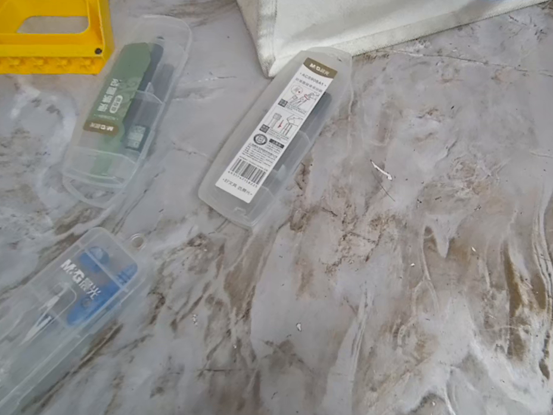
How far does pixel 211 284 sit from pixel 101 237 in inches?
2.72

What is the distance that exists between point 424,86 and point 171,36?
185 mm

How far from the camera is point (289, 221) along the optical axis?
254mm

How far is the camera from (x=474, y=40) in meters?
0.301

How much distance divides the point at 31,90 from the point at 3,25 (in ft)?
0.175

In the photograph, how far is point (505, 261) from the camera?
222mm

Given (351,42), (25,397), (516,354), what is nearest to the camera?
(516,354)

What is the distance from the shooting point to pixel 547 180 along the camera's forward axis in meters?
0.241

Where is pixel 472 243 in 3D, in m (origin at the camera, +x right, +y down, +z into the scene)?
(0.122, 0.021, 0.230)

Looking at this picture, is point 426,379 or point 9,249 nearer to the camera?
point 426,379

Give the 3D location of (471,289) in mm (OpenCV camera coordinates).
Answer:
(116, 46, 218)

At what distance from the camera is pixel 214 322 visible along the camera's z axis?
0.233m

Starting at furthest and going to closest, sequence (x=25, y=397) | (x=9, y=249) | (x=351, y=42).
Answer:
(x=351, y=42) > (x=9, y=249) > (x=25, y=397)

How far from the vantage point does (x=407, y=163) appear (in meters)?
0.261

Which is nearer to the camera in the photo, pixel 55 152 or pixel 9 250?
pixel 9 250

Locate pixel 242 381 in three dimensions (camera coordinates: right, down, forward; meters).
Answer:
(-0.016, 0.087, 0.216)

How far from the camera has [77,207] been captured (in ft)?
0.915

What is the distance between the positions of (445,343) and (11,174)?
28.6cm

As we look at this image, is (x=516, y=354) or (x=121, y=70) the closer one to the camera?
(x=516, y=354)

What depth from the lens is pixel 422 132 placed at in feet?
0.887

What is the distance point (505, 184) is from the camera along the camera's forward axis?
24.4 cm

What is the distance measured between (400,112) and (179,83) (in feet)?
0.521

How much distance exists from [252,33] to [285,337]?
214mm
